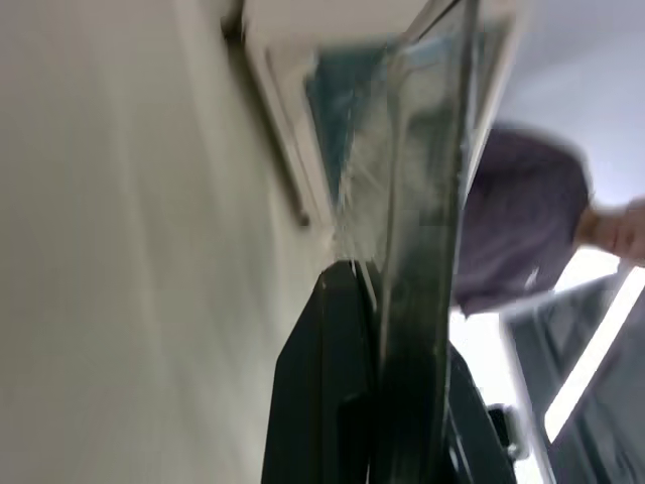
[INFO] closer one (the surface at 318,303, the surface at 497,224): The surface at 318,303.
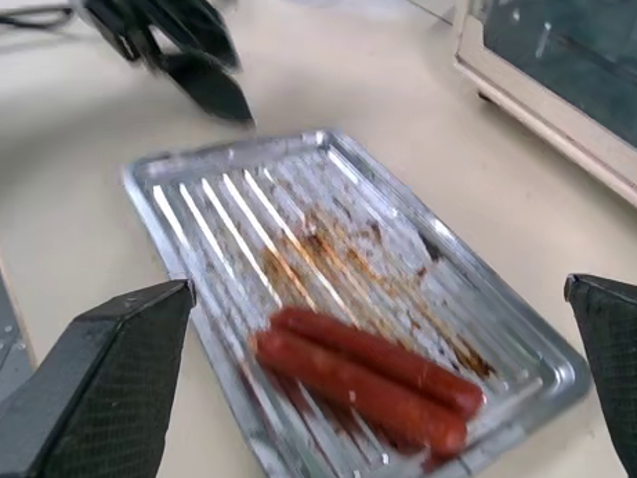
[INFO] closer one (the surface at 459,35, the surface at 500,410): The surface at 500,410.
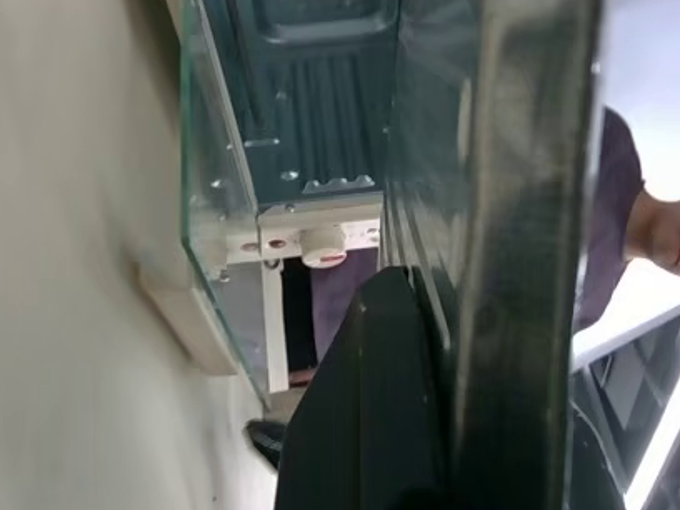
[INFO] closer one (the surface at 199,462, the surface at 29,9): The surface at 29,9.
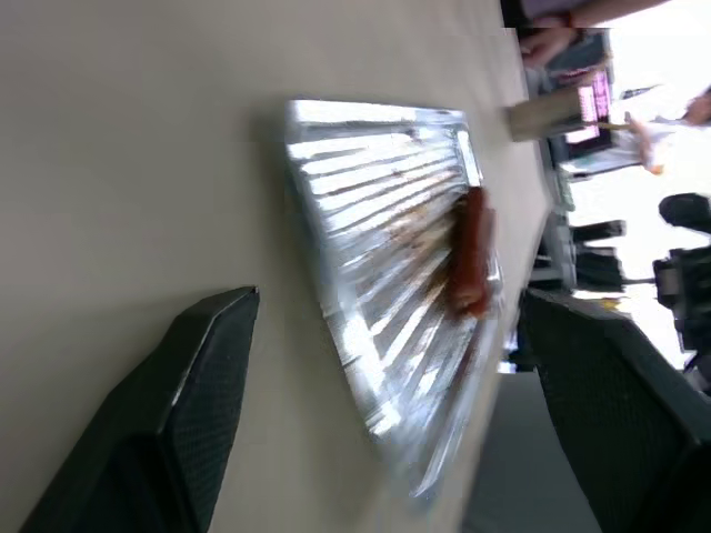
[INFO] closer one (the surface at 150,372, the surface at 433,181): The surface at 150,372.
